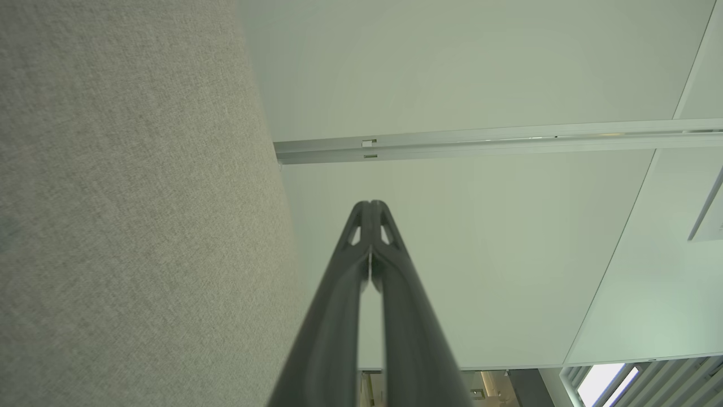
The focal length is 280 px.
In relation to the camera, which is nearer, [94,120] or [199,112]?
[94,120]

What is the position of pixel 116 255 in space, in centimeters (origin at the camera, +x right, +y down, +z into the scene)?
(-13.1, 3.3, 14.2)

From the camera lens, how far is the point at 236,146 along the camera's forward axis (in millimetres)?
262

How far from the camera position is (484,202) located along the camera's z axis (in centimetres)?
74.6

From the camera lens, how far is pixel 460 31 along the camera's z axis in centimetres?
55.9

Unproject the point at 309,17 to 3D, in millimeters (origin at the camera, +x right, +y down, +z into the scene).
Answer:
(-108, -367, 566)

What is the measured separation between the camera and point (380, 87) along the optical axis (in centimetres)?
62.2

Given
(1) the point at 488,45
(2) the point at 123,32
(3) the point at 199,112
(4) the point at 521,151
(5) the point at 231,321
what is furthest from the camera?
(4) the point at 521,151

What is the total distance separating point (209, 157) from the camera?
22.2cm

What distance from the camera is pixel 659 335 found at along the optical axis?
0.973m

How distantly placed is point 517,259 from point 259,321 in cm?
79.4

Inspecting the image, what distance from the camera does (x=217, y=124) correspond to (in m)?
0.235

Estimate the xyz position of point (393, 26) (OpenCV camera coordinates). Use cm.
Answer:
(6.6, -34.7, 56.4)

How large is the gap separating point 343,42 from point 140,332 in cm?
59.8

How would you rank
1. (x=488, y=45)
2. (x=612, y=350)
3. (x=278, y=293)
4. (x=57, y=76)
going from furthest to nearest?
(x=612, y=350), (x=488, y=45), (x=278, y=293), (x=57, y=76)

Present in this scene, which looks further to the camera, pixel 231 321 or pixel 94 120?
pixel 231 321

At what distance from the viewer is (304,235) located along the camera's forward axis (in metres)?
0.847

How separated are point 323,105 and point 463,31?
0.337 metres

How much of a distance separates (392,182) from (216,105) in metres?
0.549

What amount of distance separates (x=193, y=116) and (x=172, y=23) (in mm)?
64

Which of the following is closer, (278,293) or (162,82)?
(162,82)

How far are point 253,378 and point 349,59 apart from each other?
0.588 m

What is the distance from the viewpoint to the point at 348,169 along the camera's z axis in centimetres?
73.5
